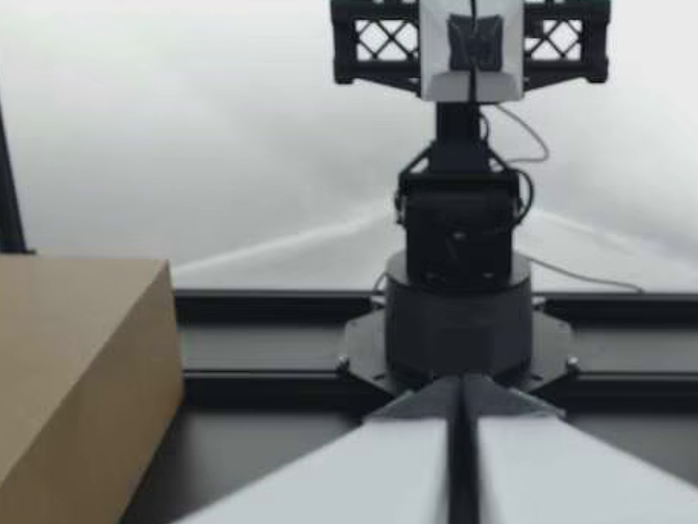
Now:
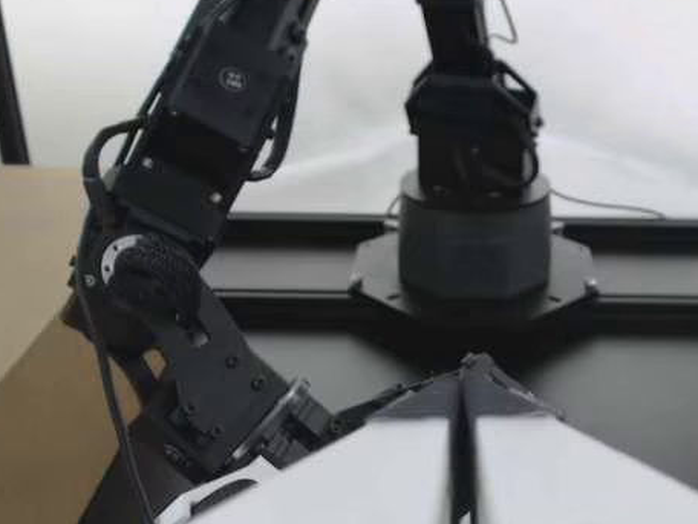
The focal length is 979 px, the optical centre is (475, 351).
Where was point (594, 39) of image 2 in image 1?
[573, 119]
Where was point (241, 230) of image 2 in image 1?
[230, 308]
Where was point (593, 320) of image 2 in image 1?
[574, 398]
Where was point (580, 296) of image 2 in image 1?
[562, 374]
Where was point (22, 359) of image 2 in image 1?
[22, 460]
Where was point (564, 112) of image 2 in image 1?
[544, 189]
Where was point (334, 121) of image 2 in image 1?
[321, 199]
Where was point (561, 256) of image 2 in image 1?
[542, 333]
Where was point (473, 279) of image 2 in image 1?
[458, 360]
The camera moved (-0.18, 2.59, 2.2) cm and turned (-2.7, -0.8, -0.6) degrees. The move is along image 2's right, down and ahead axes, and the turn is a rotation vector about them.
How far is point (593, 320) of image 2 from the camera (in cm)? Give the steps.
Same point in image 1: (574, 398)
Lens distortion: small
With the camera's turn undone = (574, 398) rotated by (2.7, 0.8, 0.6) degrees = (587, 353)
Disparity in y = 353 - 320 = 33 px
Pixels from centre = 353 - 351 = 2 px
Depth = (focal length * move down - pixels from centre * move ahead) / disparity = (979 * 2.59 - 2 * 2.2) / 33 = (2535.61 - 4.4) / 33 = 2531.21 / 33 = 76.7 cm
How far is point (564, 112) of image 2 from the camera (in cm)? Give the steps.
Same point in image 1: (544, 189)
Lens distortion: small
With the camera's turn undone = (544, 189) rotated by (2.7, 0.8, 0.6) degrees = (560, 142)
Disparity in y = 142 - 112 = 30 px
Pixels from centre = 142 - 351 = -209 px
Depth = (focal length * move down - pixels from centre * move ahead) / disparity = (979 * 2.59 - (-209) * 2.2) / 30 = (2535.61 - (-459.8)) / 30 = 2995.41 / 30 = 99.8 cm
